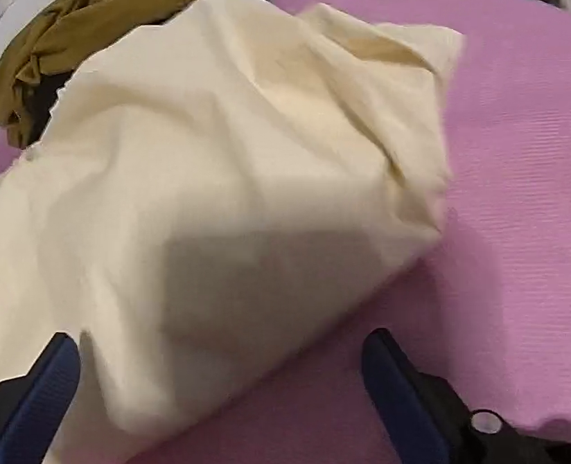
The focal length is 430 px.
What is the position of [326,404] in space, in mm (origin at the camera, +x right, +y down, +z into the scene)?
(13, 48, 113)

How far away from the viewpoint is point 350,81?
0.380ft

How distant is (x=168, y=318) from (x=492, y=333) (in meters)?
0.09

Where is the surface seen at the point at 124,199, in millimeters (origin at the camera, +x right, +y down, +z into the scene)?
(-51, -10, 128)

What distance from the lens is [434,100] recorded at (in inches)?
4.44

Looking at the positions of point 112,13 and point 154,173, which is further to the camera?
point 112,13

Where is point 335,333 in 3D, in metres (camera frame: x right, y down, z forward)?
(0.015, 0.030, 0.124)

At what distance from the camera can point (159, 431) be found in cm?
11.9

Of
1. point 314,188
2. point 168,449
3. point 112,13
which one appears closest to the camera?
point 314,188

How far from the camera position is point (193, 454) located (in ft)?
0.41

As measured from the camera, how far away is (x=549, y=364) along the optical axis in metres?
0.09

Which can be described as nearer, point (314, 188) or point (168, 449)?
point (314, 188)

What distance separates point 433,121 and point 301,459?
100mm

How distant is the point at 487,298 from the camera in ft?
0.34

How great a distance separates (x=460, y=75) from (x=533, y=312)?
0.10 m

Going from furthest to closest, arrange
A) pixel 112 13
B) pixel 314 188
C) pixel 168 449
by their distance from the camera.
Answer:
pixel 112 13 > pixel 168 449 > pixel 314 188

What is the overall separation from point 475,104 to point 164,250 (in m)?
0.12

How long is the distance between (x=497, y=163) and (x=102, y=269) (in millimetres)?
128

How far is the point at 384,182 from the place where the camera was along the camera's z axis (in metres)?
0.11

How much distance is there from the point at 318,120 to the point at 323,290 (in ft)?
0.15

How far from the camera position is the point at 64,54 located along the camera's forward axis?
0.30 m

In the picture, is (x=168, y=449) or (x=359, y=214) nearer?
(x=359, y=214)

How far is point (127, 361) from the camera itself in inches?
4.52
